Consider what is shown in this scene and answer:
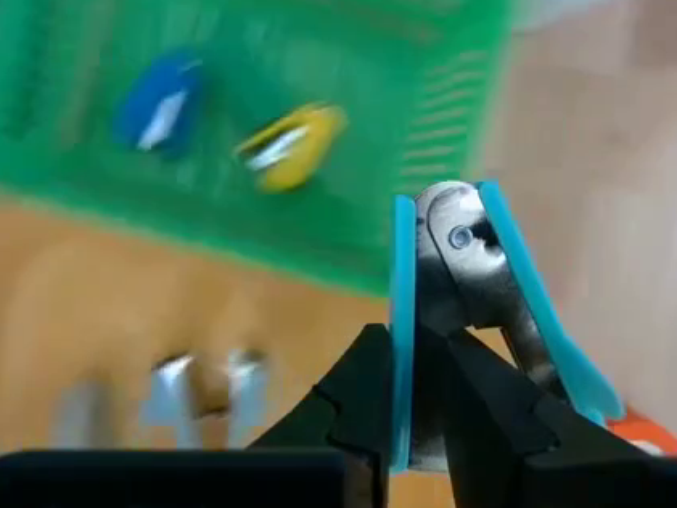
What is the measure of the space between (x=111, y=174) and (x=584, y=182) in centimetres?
20.4

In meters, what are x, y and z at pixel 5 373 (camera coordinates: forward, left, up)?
(0.214, 0.134, -0.048)

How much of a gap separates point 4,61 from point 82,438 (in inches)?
5.16

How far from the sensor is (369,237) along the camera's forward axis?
224 millimetres

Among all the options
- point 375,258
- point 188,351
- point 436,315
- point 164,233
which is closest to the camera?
point 436,315

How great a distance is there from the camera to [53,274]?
213 millimetres

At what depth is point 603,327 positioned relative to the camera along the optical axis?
0.799ft

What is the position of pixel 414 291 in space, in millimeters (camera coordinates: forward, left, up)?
(103, -15, -7)

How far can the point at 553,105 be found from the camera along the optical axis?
0.232 meters

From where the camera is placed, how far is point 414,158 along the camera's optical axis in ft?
0.689

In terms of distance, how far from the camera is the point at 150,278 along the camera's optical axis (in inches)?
8.59

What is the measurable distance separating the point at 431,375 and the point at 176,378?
0.431 feet

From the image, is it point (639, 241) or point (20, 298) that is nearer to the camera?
point (20, 298)

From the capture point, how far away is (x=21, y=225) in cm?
19.0

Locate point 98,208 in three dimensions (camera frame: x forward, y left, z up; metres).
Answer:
(0.166, 0.075, 0.014)

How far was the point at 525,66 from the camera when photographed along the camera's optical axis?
0.752 feet

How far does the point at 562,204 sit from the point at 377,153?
0.090m

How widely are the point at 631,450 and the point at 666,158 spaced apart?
229mm

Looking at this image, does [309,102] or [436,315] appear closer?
[436,315]

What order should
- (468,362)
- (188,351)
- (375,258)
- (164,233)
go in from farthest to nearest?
(188,351) > (375,258) > (164,233) > (468,362)

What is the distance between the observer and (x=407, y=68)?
21.9 centimetres

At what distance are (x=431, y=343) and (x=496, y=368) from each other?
0.018 m
